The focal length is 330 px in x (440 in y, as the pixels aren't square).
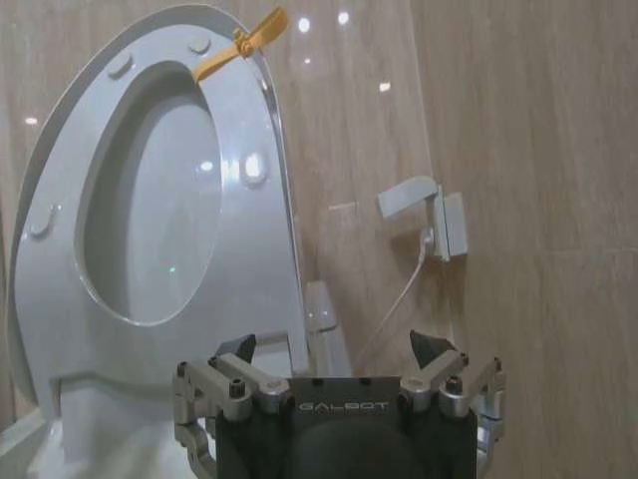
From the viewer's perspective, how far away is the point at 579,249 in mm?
297

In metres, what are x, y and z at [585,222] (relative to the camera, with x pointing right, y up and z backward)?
(0.235, 0.018, -0.288)

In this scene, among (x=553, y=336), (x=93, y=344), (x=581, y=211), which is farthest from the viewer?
(x=93, y=344)

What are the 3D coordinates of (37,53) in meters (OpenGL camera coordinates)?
(-0.715, 0.364, -0.779)

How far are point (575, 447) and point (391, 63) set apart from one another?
25.50 inches

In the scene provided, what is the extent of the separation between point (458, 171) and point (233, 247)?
40.1cm

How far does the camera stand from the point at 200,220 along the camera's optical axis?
467 mm

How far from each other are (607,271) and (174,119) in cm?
56.1

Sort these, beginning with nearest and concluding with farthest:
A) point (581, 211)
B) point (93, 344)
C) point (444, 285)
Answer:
point (581, 211) < point (93, 344) < point (444, 285)

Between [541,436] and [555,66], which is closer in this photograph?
[555,66]

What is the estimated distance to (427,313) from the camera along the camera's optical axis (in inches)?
26.59

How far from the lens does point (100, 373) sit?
1.330 ft

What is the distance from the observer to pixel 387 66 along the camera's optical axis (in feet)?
2.458

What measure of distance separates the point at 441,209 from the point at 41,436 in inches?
25.39

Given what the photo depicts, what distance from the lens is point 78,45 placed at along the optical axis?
77.8 cm

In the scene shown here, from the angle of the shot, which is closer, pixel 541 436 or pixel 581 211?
pixel 581 211

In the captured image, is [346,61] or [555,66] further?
[346,61]

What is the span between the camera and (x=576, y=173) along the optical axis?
29.5 centimetres

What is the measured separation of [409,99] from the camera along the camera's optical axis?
0.740 metres

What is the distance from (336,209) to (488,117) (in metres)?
0.347

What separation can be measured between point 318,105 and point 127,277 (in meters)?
0.484

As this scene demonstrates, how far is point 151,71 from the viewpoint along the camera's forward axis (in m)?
0.495

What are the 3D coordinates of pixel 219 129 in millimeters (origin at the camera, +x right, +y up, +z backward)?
(-143, 121, -432)
